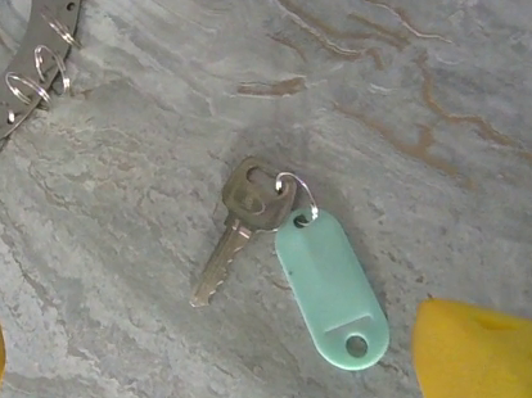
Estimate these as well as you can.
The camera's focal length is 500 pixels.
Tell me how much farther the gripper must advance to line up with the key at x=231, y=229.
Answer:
6.9 cm
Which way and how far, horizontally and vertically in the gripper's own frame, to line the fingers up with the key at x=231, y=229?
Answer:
0.9 cm right, 2.7 cm down
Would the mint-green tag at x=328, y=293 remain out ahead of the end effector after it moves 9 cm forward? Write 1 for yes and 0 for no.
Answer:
0
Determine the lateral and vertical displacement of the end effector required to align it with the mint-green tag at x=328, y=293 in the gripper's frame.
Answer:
3.7 cm right, 3.4 cm down
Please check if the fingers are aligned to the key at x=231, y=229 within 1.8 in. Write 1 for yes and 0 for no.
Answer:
1
